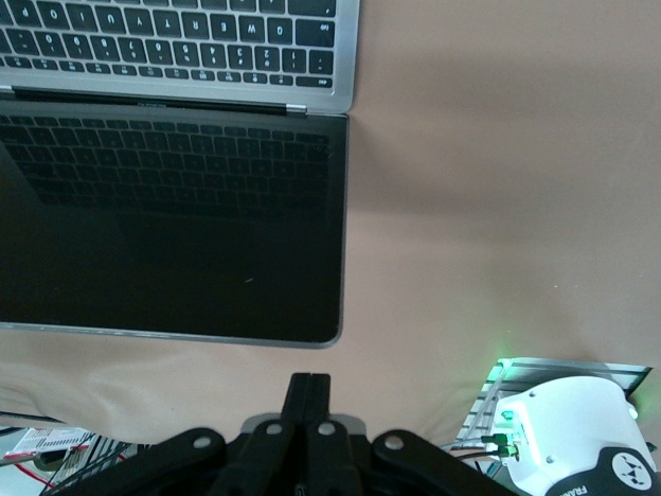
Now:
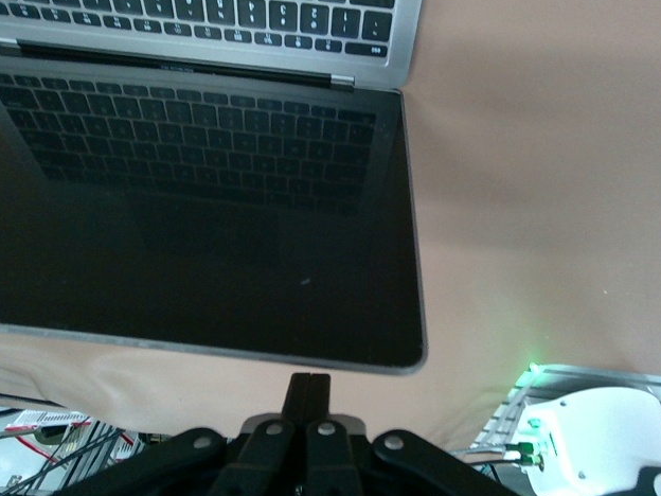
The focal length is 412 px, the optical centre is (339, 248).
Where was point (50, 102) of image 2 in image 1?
[42, 137]
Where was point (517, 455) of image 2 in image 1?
[494, 446]
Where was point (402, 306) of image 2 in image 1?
[325, 295]
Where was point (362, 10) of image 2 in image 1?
[307, 49]
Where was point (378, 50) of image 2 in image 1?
[324, 82]
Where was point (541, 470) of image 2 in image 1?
[517, 459]
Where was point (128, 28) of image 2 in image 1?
[108, 72]
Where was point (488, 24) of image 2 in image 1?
[418, 56]
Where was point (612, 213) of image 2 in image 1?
[551, 214]
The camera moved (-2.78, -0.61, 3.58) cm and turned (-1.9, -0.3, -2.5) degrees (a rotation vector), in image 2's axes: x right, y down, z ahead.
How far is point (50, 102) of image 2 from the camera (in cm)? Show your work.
Same point in image 1: (42, 137)
Lens distortion: small
With the camera's turn undone = (42, 137) rotated by (1.9, 0.3, 2.5) degrees = (48, 110)
Shift in y = 110 - 102 = 8 px, too small to triangulate
Depth by eye ≈ 22.5 cm
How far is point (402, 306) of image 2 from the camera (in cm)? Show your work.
Same point in image 1: (325, 295)
Lens distortion: small
With the camera's turn undone = (325, 295) rotated by (1.9, 0.3, 2.5) degrees = (325, 281)
Shift in x = 325 - 402 = -77 px
Pixels from centre = 325 - 339 = -14 px
Depth = (focal length * move right - pixels from centre * move ahead) / shift = (412 * (-2.78) - (-14) * 3.58) / (-77) = (-1145.36 - (-50.12)) / (-77) = -1095.24 / (-77) = 14.2 cm
